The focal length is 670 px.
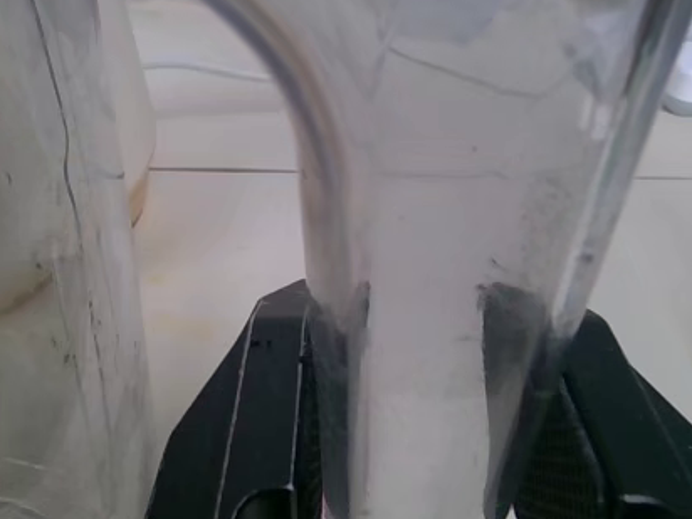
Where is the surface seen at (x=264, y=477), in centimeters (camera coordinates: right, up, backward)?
(-0.7, -2.0, -5.9)

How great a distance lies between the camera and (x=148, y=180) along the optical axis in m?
0.297

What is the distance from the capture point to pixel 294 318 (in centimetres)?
7.2

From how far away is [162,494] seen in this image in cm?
5.7

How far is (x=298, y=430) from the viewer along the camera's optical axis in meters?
0.063

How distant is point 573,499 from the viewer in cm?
6.4

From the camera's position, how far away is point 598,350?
2.83 inches

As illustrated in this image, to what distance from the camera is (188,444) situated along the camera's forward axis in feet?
0.199

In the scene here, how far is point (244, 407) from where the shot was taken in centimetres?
6.4

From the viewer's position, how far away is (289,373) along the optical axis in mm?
67

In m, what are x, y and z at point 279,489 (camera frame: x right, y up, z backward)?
(-0.006, -0.021, -0.059)
